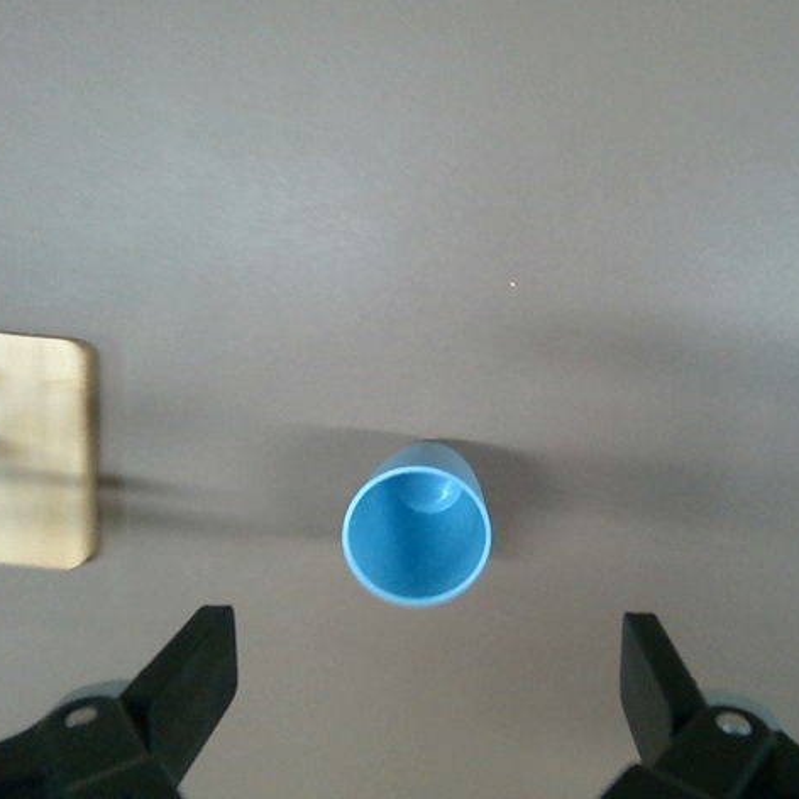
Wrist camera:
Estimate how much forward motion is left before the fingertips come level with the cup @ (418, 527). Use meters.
0.27 meters

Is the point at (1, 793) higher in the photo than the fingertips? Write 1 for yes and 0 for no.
0

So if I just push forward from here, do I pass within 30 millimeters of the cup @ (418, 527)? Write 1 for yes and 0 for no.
0

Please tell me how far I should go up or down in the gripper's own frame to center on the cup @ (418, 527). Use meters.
down by 0.05 meters

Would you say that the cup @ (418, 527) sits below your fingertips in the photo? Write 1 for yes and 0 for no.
0

